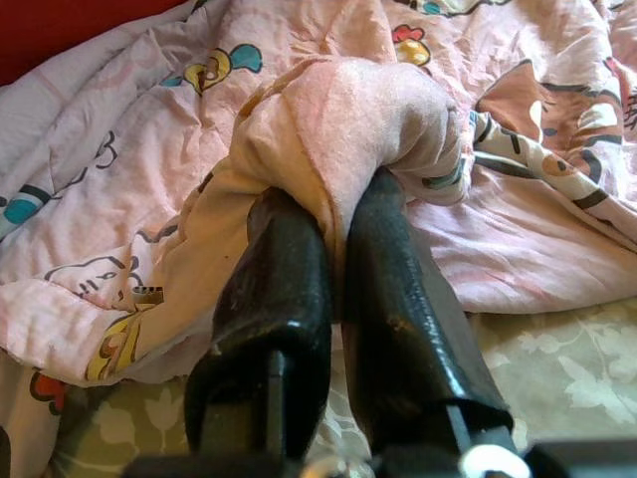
The camera's distance to the spot at x=71, y=425 comes out to 0.315 metres.
Seen from the camera, of the spot at x=575, y=312 and the spot at x=189, y=390 the further one is the spot at x=575, y=312.
The distance between the lens and the spot at x=474, y=227 is 0.350 metres.
